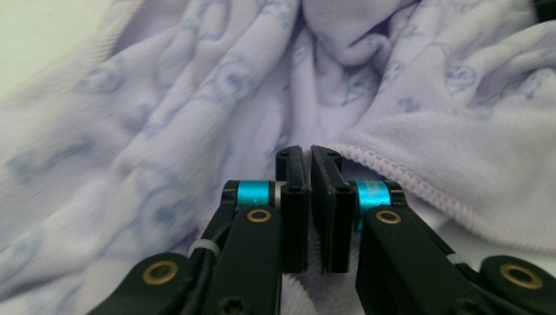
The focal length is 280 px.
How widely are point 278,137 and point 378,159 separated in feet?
0.15

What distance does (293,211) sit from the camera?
3.18 inches

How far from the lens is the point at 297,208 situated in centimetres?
8.1

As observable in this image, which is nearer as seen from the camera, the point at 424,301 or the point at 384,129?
the point at 424,301

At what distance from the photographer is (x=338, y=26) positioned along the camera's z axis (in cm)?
14.9

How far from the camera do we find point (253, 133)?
0.421ft

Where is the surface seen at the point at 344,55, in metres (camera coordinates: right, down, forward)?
(0.035, -0.052, 0.146)

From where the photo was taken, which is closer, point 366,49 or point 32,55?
point 366,49

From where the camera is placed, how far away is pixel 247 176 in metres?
0.12

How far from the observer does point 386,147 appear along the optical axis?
0.338 ft

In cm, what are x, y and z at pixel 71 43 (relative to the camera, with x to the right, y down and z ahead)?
(-13.8, -7.5, 18.9)

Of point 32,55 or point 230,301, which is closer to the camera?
point 230,301

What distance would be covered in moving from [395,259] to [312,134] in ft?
0.25

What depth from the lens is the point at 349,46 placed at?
14.6cm

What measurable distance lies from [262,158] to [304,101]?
1.34 inches

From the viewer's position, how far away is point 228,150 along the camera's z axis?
11.9cm

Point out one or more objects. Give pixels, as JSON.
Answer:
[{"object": "garment", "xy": [164, 131]}]
